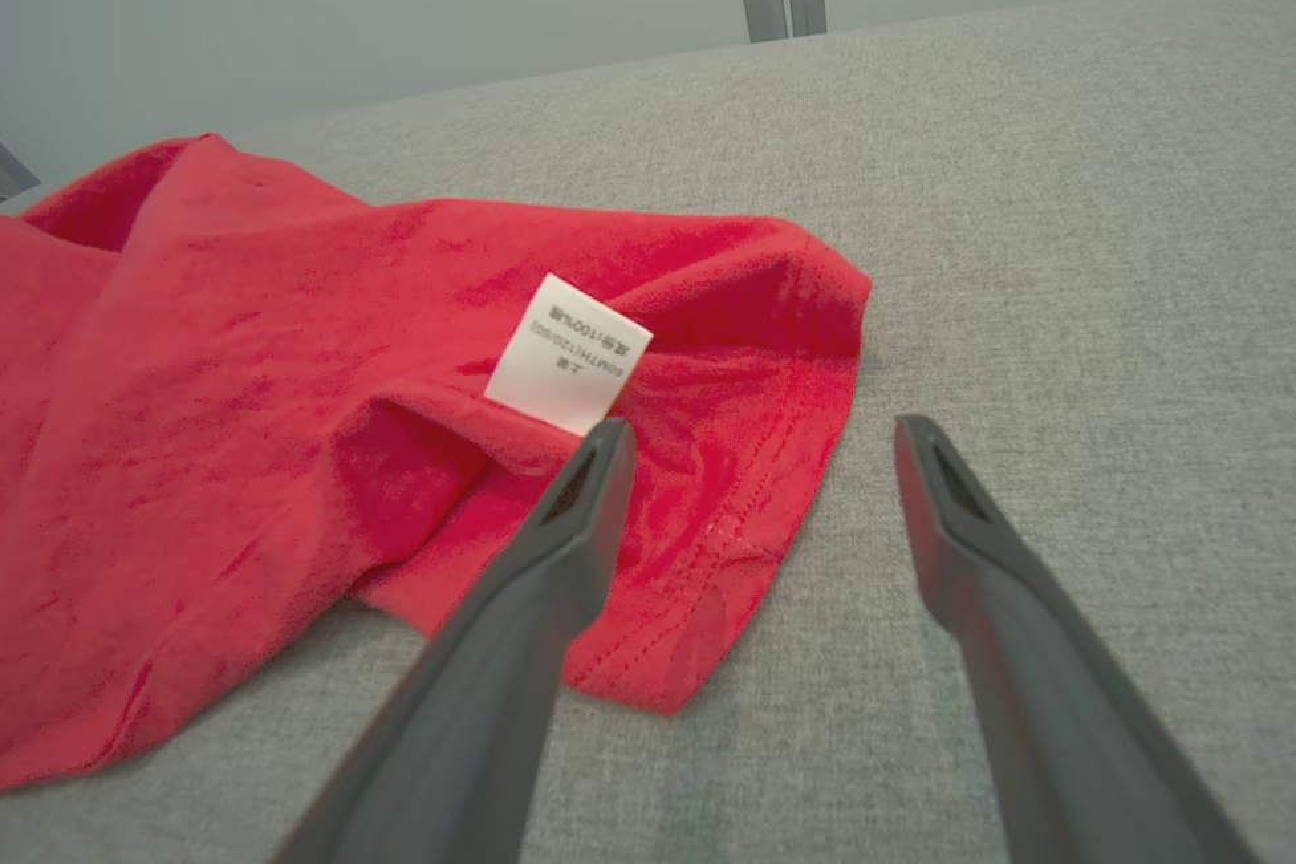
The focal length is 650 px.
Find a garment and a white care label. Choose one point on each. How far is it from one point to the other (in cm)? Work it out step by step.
Garment: at (206, 447), depth ≈ 16.0 cm
White care label: at (577, 344), depth ≈ 14.2 cm
Difference in the image plane ≈ 10.2 cm
Depth difference = 16.0 − 14.2 = 1.8 cm
Straight-line distance = √(difference in the image plane² + depth difference²) = √(10.2² + 1.8²) = 10.4 cm
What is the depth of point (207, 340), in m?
0.17
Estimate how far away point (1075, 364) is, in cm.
16.3
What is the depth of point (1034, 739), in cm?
6.2
